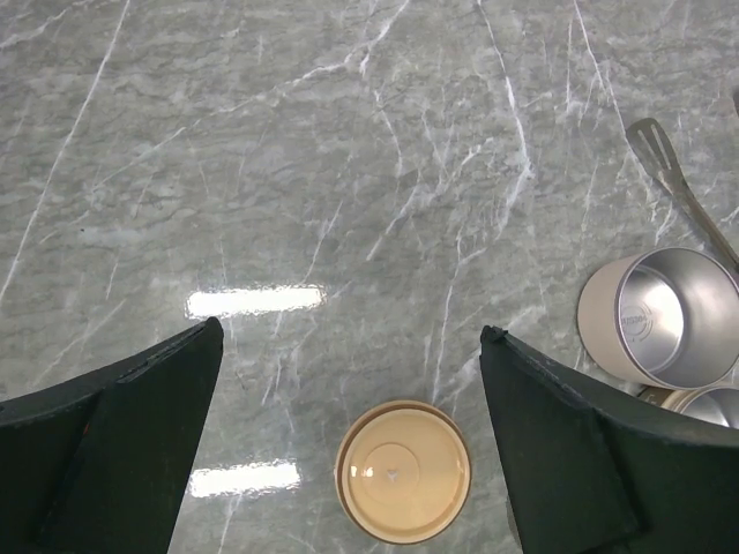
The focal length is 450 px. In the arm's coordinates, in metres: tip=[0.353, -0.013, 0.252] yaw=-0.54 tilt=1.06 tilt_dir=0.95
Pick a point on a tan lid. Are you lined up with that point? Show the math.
Tan lid: pixel (404, 472)
Where the gripper would land if lowered straight down: (324, 347)
Gap right in the picture: about 0.067 m
Gap up in the picture: about -0.100 m
Picture right, in the arm's axes = (cos(yaw), sin(yaw)) = (cos(-0.54), sin(-0.54)) = (0.858, -0.514)
Picture up, in the arm's axes = (-sin(yaw), cos(yaw)) = (0.514, 0.858)
Move = gap right * picture right + gap up * picture up = 0.067 * (0.858, -0.514) + (-0.100) * (0.514, 0.858) = (0.006, -0.120) m
Goal = tip + move = (0.353, -0.013) + (0.006, -0.120) = (0.359, -0.133) m
Length of the move = sqrt(0.006^2 + (-0.120)^2) = 0.120 m
Lined up (within 0.02 m)? 0.120 >= 0.02, so no
